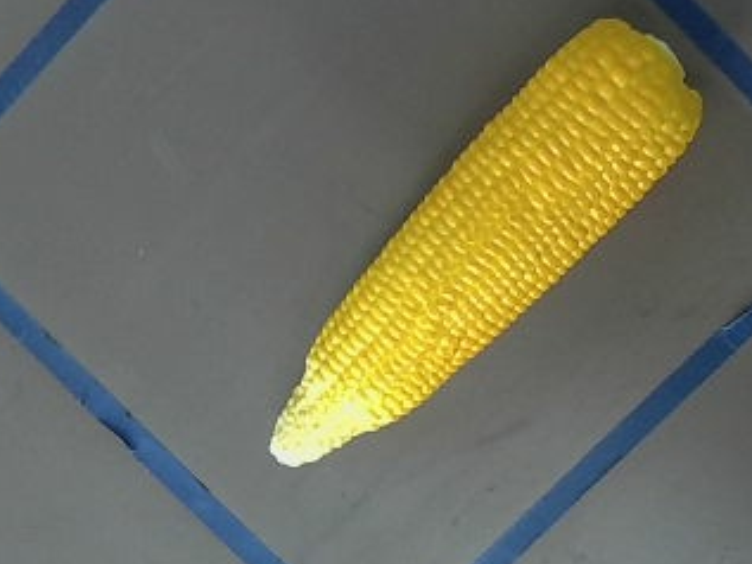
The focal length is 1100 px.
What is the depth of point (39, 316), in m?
0.390
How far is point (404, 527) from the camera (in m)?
0.393
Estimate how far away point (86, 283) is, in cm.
38.7
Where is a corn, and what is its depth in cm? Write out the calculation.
Position in the image: (601, 122)
Edges: (283, 461), (667, 51)
Apparent size = sqrt((667 - 283)**2 + (461 - 51)**2) = 562 px
True size ~ 18.0 cm
Depth = focal length * true size / apparent size = 1100 * 18.0 / 562 = 35.2 cm
